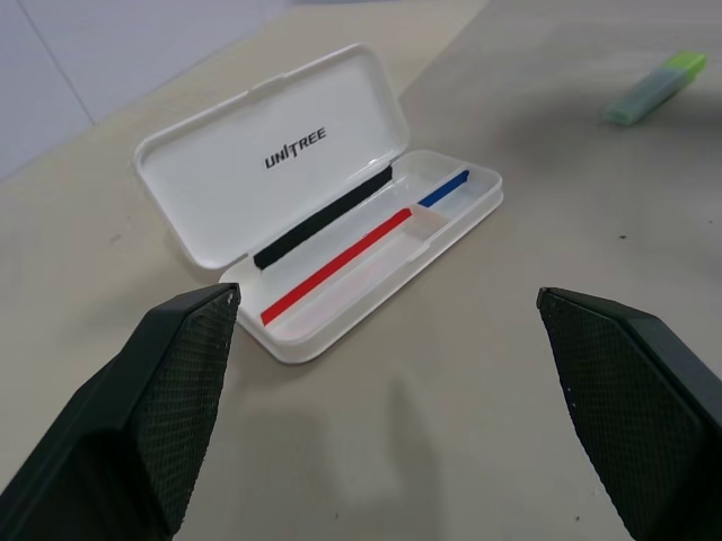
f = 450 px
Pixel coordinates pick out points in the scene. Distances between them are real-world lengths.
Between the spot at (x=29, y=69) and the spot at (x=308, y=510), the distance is 24.6 inches.
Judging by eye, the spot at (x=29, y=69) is 21.1 inches from the camera.
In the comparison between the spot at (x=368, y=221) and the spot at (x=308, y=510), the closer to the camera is the spot at (x=308, y=510).
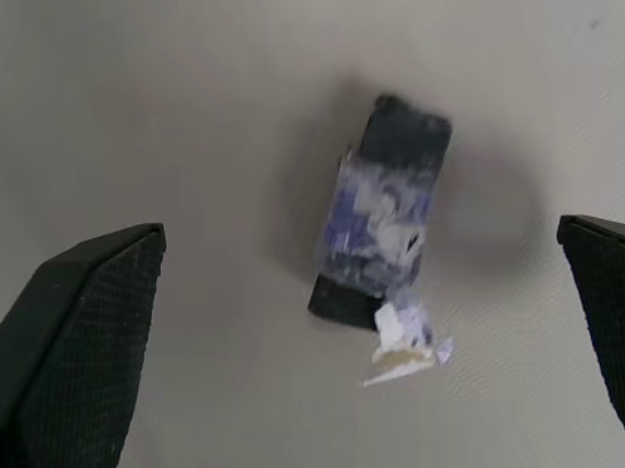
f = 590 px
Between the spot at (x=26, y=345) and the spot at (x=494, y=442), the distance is 3.5 inches.
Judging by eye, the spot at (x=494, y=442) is 4.5 inches from the camera.
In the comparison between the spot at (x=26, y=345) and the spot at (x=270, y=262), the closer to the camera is the spot at (x=26, y=345).
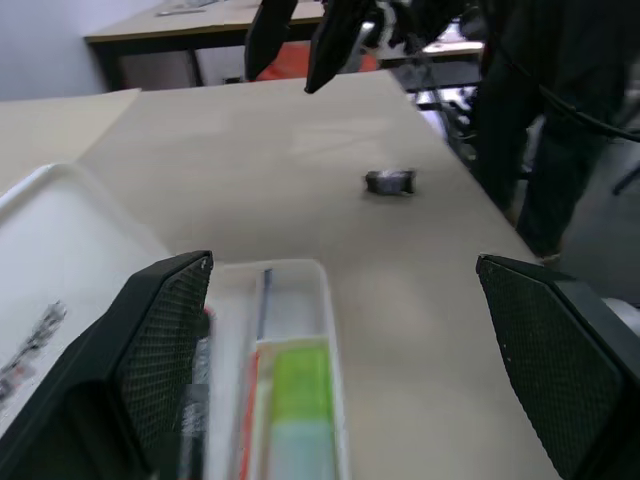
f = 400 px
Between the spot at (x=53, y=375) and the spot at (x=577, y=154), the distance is 42.1 inches.
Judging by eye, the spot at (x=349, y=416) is 7.1 inches from the camera.
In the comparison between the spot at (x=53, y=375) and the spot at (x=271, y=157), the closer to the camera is the spot at (x=53, y=375).
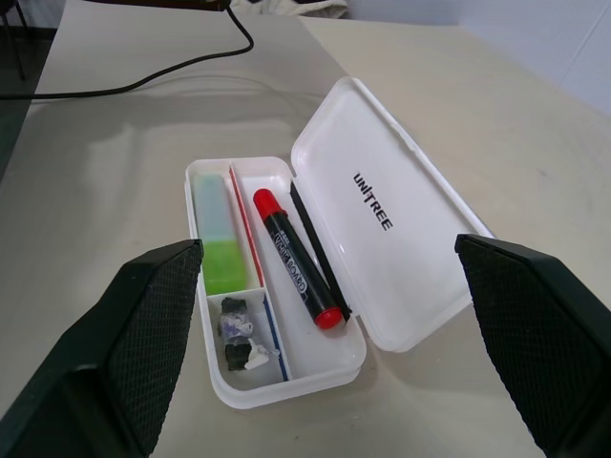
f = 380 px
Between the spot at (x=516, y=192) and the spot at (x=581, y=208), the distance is 2.5 inches.
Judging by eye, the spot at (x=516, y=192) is 15.5 inches from the camera.
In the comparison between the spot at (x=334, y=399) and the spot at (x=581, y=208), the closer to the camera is the spot at (x=334, y=399).
